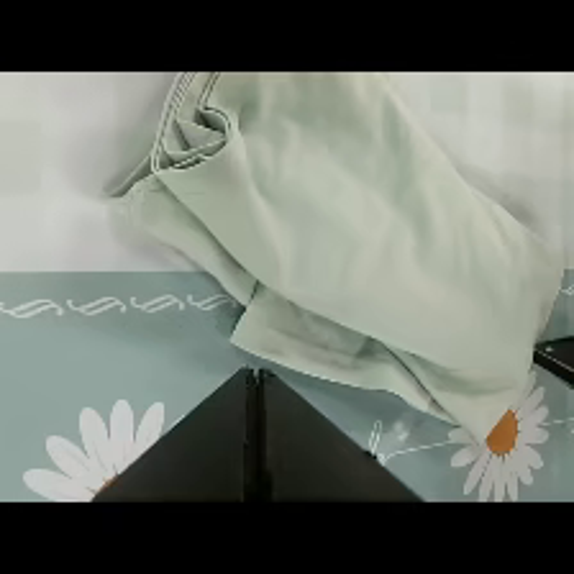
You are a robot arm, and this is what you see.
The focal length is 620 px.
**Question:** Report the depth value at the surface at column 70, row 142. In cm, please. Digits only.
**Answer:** 32.3

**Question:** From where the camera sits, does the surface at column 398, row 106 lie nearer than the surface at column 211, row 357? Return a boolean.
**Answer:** False

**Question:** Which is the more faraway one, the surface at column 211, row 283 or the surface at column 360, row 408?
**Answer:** surface at column 360, row 408

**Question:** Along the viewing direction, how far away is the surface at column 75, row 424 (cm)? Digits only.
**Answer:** 32.8

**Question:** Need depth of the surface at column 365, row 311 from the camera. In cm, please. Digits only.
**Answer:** 39.7

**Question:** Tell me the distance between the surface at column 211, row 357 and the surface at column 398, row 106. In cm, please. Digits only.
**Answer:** 22.0

